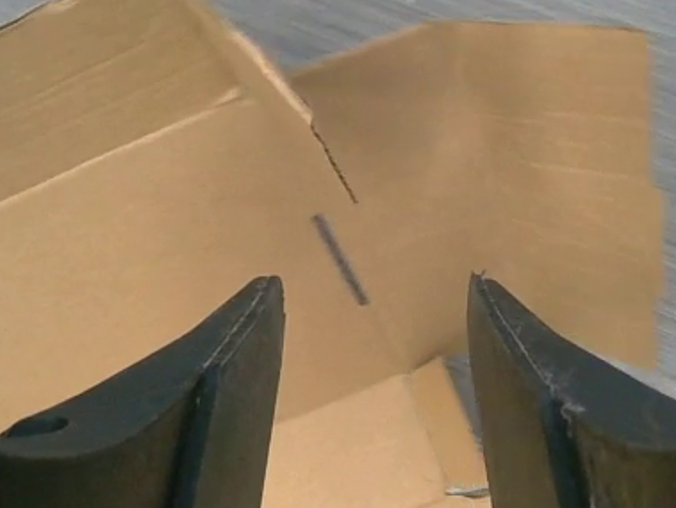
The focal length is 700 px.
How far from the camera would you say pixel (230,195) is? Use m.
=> 0.236 m
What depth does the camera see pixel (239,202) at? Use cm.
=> 24.0 cm
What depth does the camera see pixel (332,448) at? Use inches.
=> 13.7 in
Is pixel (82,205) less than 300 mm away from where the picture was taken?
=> yep
